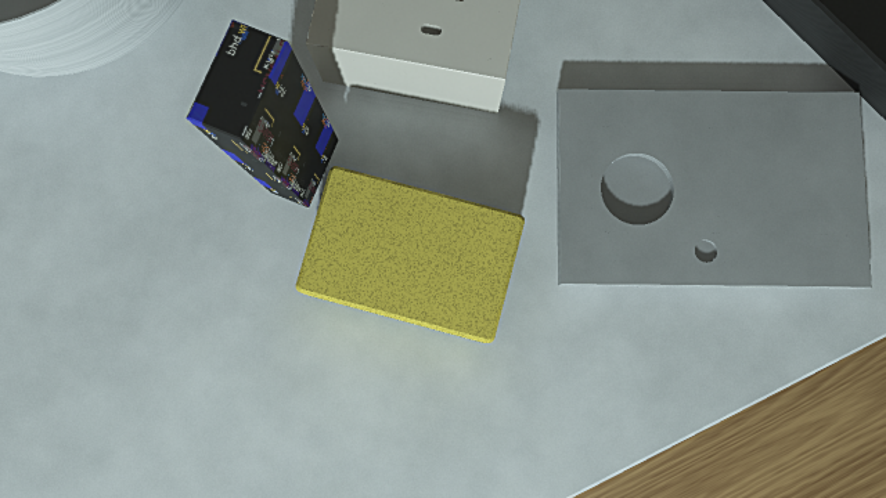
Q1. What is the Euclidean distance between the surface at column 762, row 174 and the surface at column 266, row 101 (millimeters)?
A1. 290

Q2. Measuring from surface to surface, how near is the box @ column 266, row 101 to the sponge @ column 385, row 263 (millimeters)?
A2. 10

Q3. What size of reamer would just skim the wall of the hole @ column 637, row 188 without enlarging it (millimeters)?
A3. 43

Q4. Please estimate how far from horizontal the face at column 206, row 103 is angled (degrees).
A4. 0

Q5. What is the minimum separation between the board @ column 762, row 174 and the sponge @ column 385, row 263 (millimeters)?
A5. 23

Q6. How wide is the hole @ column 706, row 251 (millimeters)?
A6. 13

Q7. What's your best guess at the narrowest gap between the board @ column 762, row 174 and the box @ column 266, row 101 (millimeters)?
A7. 131

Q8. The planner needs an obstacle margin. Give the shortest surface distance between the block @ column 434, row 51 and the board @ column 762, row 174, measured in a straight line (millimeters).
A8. 33

